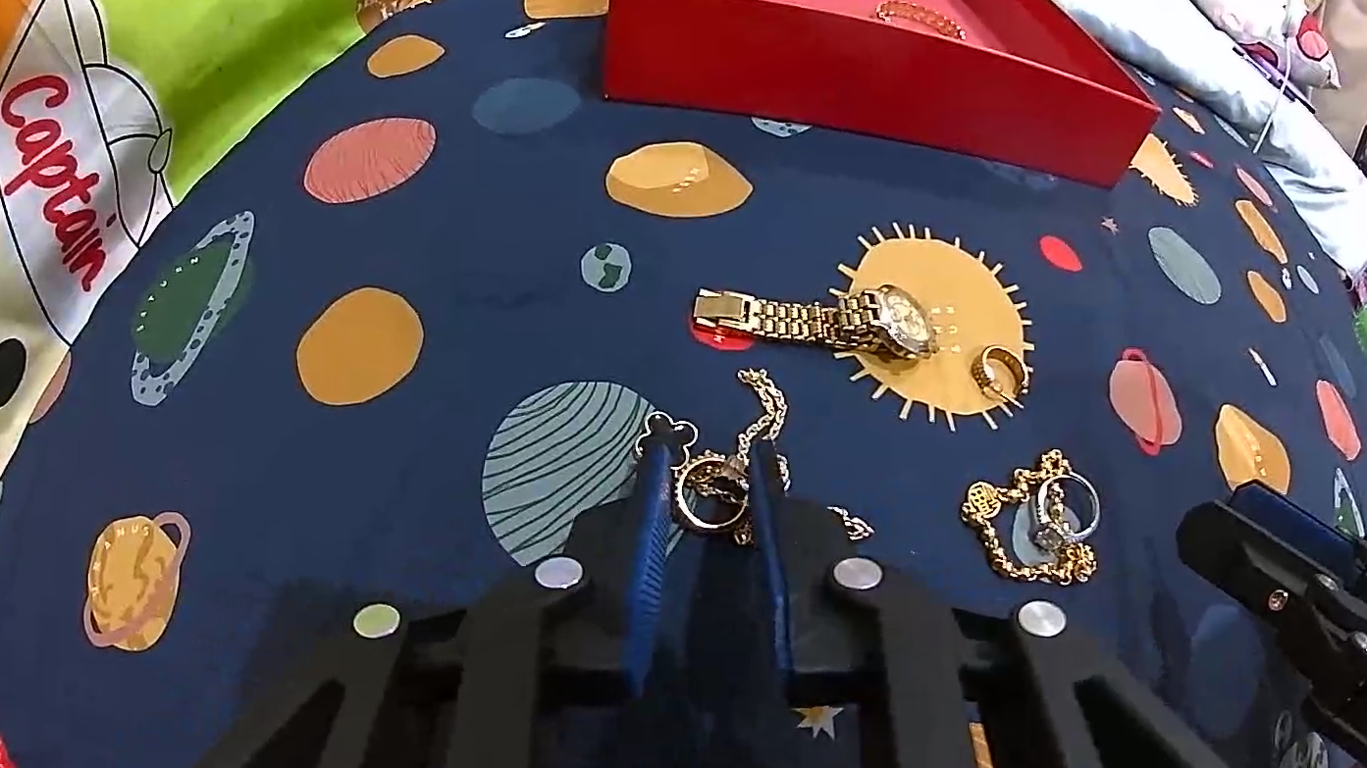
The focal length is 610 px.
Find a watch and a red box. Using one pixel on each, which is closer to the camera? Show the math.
Watch: pixel (883, 321), depth ≈ 15.4 cm
Red box: pixel (780, 32), depth ≈ 19.5 cm
Compare the depths: 15.4 < 19.5
Closer to the camera: watch
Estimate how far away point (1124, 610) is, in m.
0.115
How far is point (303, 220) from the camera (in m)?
0.158
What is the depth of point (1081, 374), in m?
0.166
